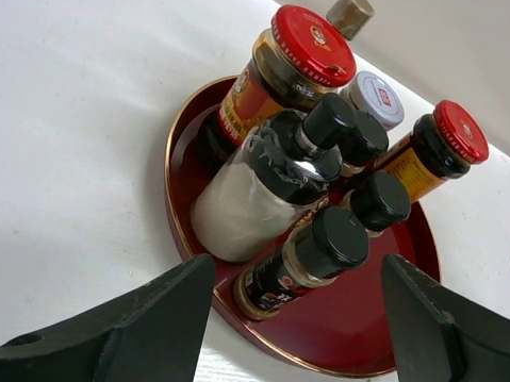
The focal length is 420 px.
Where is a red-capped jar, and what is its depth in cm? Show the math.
Location: (446, 142)
Endpoints: (413, 129), (451, 178)
Size in pixels = sqrt((451 - 413)^2 + (178 - 129)^2) = 62 px
Real size: about 5.5 cm
Depth = focal length * real size / size in pixels = 420 * 5.5 / 62 = 37.3 cm
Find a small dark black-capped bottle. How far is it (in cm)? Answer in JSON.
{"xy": [330, 246], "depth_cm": 22.8}
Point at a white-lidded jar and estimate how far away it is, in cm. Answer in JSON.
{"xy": [367, 92], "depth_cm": 37.1}
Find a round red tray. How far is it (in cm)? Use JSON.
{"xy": [332, 333], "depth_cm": 33.8}
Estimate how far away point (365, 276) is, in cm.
39.5
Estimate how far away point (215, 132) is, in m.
0.320
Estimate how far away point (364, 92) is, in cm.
36.8
